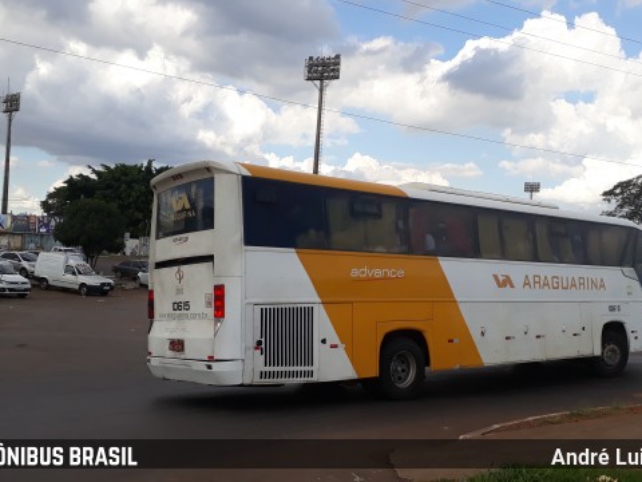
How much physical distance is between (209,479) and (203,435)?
6.74 ft

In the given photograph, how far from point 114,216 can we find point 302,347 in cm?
4326

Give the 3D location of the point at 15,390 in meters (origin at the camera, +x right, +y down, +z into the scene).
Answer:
(-4.89, 2.39, 12.21)

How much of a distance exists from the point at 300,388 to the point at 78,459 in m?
6.07

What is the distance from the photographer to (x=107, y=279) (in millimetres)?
43502

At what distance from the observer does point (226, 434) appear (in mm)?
9141

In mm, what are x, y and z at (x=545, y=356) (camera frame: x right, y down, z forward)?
(4384, 2266, 14340)

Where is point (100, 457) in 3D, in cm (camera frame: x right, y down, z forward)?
(-229, 226, 791)

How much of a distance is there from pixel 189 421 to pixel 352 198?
4.18m

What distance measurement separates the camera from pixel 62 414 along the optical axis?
33.3 feet

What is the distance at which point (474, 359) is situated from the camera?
13.0 metres

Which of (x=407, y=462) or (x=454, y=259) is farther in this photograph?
(x=454, y=259)

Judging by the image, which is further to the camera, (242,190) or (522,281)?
(522,281)

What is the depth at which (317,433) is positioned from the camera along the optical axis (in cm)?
931

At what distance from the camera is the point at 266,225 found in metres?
10.7

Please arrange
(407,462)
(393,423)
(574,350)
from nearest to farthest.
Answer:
1. (407,462)
2. (393,423)
3. (574,350)

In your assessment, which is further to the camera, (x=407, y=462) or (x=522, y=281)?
(x=522, y=281)

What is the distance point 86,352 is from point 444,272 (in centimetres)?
981

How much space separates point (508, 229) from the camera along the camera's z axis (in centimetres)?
1396

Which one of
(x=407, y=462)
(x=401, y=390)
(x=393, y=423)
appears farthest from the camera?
(x=401, y=390)

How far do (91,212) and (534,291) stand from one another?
41.7 m

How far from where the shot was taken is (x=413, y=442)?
28.8 feet

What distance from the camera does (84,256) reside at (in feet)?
180
